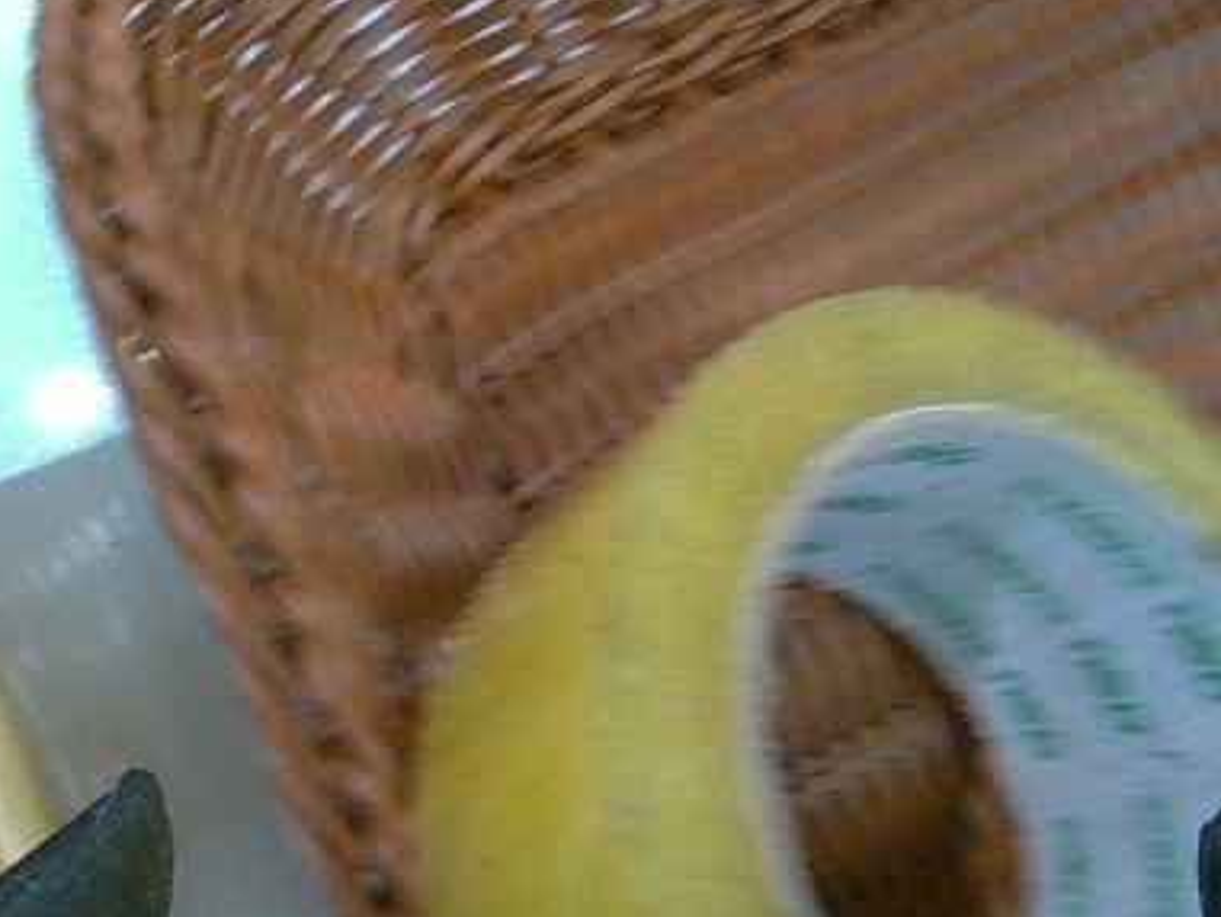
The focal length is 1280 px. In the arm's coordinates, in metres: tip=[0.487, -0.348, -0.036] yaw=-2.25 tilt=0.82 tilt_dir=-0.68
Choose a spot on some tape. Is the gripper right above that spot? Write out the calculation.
Tape: at (607, 876)
Spot straight below the gripper: (638, 851)
Error right in the image ≈ -0.003 m
Error up in the image ≈ -0.003 m
Image right, in the arm's axes = (cos(yaw), sin(yaw)) = (cos(-2.25), sin(-2.25)) = (-0.628, -0.778)
Image up, in the arm's axes = (-sin(yaw), cos(yaw)) = (0.778, -0.628)
Move = error right * image right + error up * image up = -0.003 * (-0.628, -0.778) + (-0.003) * (0.778, -0.628) = (0.000, 0.004) m
Goal = tip + move = (0.487, -0.348) + (0.000, 0.004) = (0.487, -0.344) m
Length of the move = sqrt(0.000^2 + 0.004^2) = 0.004 m
Lined up (within 0.02 m)? 0.004 < 0.02, so yes
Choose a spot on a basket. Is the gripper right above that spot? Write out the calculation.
Basket: at (334, 187)
Spot straight below the gripper: (638, 851)
Error right in the image ≈ -0.046 m
Error up in the image ≈ 0.112 m
Image right, in the arm's axes = (cos(yaw), sin(yaw)) = (cos(-2.25), sin(-2.25)) = (-0.628, -0.778)
Image up, in the arm's axes = (-sin(yaw), cos(yaw)) = (0.778, -0.628)
Move = error right * image right + error up * image up = -0.046 * (-0.628, -0.778) + 0.112 * (0.778, -0.628) = (0.116, -0.035) m
Goal = tip + move = (0.487, -0.348) + (0.116, -0.035) = (0.603, -0.383) m
Length of the move = sqrt(0.116^2 + (-0.035)^2) = 0.121 m
Lined up (within 0.02 m)? 0.121 >= 0.02, so no
